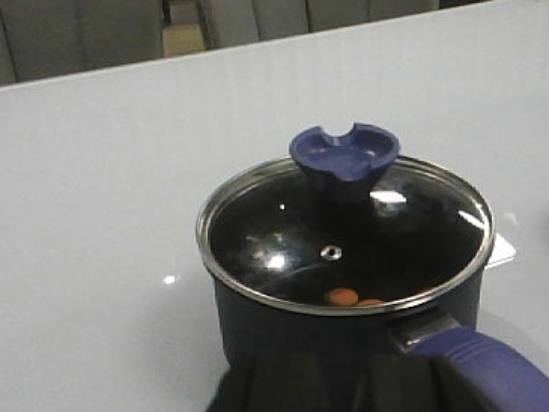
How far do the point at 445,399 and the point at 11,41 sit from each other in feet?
4.498

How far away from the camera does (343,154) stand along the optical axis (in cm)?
40.9

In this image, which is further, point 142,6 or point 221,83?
point 142,6

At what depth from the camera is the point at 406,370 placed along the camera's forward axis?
10.5 cm

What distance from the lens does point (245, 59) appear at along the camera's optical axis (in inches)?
36.37

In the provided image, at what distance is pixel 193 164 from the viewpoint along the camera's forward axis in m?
0.699

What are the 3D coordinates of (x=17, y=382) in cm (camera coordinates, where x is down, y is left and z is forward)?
(10.8, 15.6, 46.9)

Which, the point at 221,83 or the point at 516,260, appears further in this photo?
the point at 221,83

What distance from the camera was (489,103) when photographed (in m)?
0.776

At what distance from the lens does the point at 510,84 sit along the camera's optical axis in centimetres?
81.2

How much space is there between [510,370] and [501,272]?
9.05 inches

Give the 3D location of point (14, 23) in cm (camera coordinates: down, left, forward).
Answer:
(-31.2, 44.1, 133.3)

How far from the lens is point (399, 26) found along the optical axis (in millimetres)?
1004

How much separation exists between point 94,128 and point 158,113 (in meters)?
0.068

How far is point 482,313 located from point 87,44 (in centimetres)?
103.4

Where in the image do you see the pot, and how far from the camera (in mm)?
(260, 328), 386 mm

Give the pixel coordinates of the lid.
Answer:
(348, 226)

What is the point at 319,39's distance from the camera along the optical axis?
0.973 meters
